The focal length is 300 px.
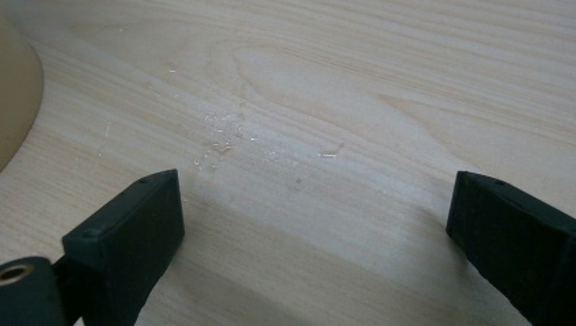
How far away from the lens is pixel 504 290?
68 millimetres

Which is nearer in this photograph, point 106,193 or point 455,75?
point 106,193

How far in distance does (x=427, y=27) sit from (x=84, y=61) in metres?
0.165

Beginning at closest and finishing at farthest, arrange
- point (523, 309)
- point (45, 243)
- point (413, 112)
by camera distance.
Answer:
1. point (523, 309)
2. point (45, 243)
3. point (413, 112)

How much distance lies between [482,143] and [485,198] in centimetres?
5.3

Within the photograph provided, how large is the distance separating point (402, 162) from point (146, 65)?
119mm

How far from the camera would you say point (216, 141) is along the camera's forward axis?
11.5cm

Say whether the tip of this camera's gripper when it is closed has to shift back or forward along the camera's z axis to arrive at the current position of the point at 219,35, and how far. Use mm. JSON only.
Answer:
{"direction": "forward", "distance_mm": 31}

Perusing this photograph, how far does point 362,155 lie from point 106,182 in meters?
0.095

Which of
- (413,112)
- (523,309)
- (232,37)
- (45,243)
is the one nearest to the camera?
(523,309)

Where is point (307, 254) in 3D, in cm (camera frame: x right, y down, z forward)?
(0.7, 3.0, 9.5)

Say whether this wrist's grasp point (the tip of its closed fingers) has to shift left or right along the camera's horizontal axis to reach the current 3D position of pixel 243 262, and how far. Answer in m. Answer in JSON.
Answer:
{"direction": "left", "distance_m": 0.023}

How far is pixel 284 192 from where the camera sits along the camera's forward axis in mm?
105

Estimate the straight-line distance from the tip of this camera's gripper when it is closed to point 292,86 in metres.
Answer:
0.043

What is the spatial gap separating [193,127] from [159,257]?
59 millimetres

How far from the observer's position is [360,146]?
0.375 feet

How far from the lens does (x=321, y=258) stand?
0.095 m

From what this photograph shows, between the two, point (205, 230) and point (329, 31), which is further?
point (329, 31)

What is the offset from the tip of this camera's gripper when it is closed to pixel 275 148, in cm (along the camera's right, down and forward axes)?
(-1.4, -1.2, 0.1)

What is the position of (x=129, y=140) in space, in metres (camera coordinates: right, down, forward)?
(-0.062, -0.009, 0.116)

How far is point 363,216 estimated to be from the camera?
0.101 meters

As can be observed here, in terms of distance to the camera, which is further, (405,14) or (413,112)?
(405,14)

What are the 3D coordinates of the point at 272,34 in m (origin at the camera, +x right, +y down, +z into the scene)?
(-0.007, -0.063, 0.144)

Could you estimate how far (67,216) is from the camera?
10.2 cm

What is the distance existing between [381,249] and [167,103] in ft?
0.331

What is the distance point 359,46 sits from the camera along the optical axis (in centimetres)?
14.0

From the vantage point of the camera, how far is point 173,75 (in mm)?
132
